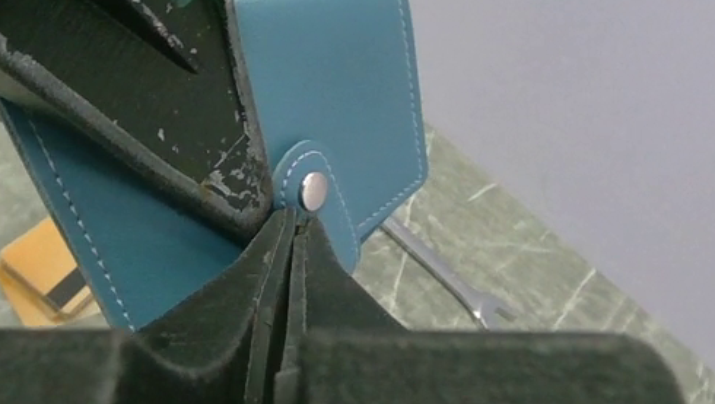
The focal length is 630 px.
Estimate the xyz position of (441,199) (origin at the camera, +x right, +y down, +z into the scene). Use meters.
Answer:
(0.085, -0.004, 0.662)

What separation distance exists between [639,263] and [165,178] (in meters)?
0.701

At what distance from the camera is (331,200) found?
154 millimetres

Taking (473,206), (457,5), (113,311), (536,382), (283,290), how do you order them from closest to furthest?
(536,382) < (283,290) < (113,311) < (457,5) < (473,206)

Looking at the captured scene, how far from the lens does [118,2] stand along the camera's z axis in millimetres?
106

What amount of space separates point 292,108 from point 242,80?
20 mm

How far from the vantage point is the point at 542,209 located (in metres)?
0.733

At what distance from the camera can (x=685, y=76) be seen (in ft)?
1.954

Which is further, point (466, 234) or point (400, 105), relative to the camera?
point (466, 234)

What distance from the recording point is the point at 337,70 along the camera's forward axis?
155 mm

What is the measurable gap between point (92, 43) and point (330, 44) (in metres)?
0.061

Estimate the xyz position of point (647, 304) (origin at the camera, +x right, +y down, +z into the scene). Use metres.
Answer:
(0.327, 0.114, 0.748)

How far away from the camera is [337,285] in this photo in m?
0.099

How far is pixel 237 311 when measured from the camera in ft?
0.285

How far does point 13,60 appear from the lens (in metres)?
0.089

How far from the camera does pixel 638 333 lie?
72.2cm

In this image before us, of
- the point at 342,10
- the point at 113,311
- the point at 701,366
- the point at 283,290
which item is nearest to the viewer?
the point at 283,290

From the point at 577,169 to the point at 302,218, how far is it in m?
0.604

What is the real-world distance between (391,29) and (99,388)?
145 mm

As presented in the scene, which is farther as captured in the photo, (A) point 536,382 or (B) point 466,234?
(B) point 466,234

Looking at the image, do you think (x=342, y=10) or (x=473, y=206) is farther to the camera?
(x=473, y=206)

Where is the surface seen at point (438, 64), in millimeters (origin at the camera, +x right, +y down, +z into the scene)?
(87, -149, 683)

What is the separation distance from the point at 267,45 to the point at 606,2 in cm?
53.3
